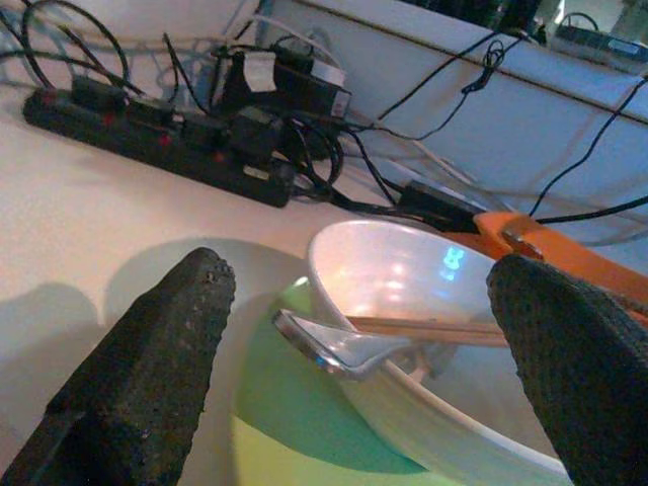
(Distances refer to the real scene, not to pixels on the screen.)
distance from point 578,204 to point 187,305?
52.6cm.
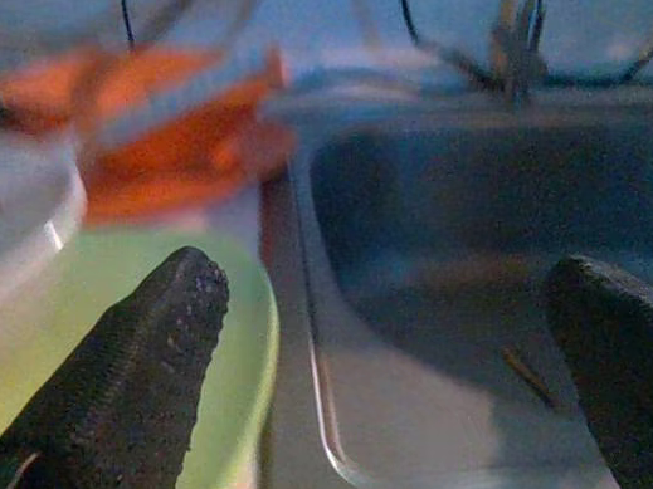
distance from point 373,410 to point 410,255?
35.0cm.
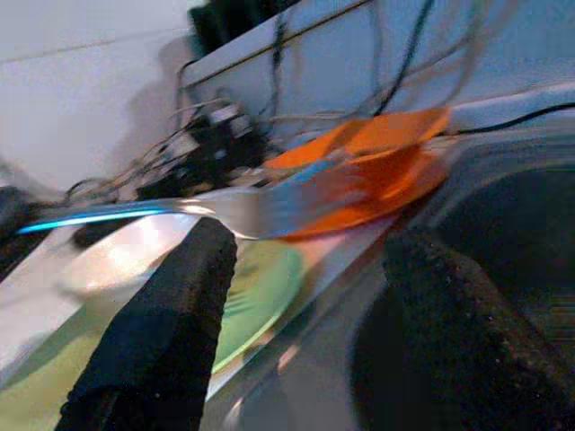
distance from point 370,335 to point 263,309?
7.2cm.
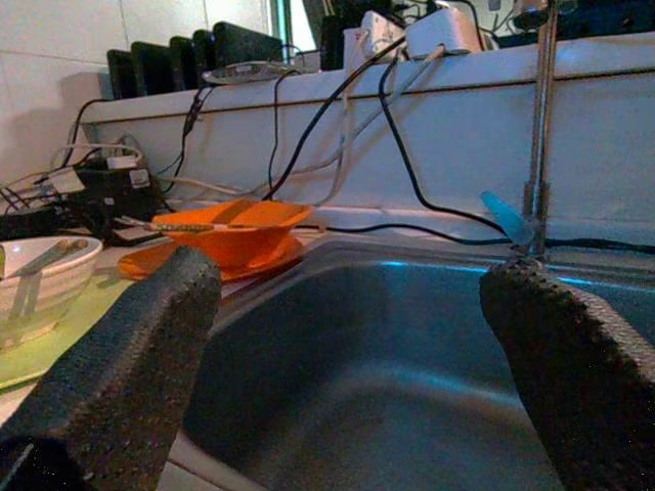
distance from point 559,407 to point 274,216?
51.1cm.
